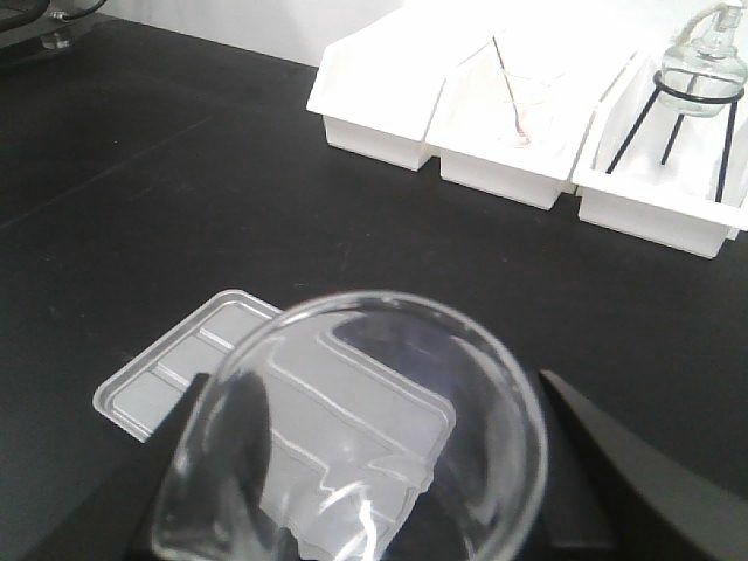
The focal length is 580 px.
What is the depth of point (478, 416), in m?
0.107
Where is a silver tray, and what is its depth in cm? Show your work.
Pixel: (165, 381)
Endpoints: (114, 421), (247, 293)
Span in the image = √((247 - 114)² + (421 - 293)²) = 185 px
Physical span ≈ 14.2 cm
Distance = focal length · physical span / span in the image = 580 · 14.2 / 185 = 44.5 cm
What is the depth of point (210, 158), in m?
0.701
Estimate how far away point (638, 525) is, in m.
0.074
